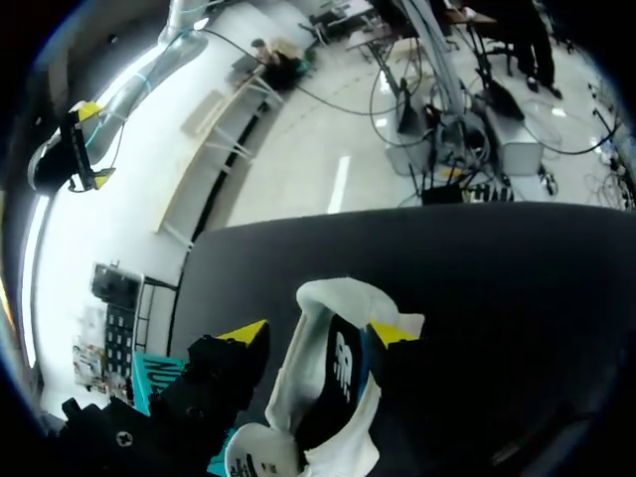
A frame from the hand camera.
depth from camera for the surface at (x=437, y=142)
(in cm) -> 74.7 centimeters
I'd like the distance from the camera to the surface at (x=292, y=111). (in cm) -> 253.4 centimeters
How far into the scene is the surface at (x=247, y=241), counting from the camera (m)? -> 0.419 meters
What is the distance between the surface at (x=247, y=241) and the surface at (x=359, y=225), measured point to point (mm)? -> 250 millimeters
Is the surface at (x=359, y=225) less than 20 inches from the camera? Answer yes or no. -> Yes
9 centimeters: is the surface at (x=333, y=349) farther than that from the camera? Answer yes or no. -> Yes
